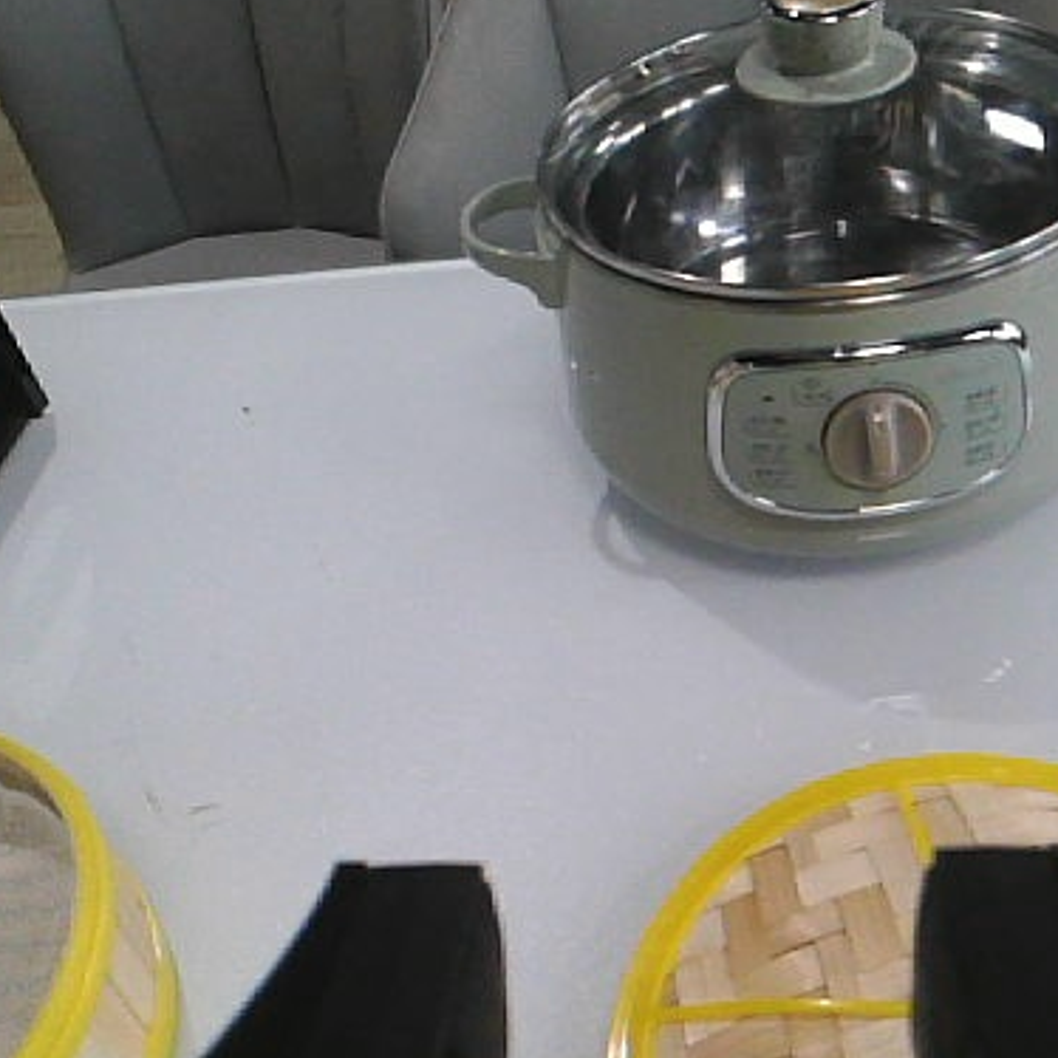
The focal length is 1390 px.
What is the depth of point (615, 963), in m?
0.46
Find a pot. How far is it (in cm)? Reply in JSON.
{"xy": [756, 329], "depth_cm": 49.2}
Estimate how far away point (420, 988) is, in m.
0.09
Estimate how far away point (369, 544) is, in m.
0.63
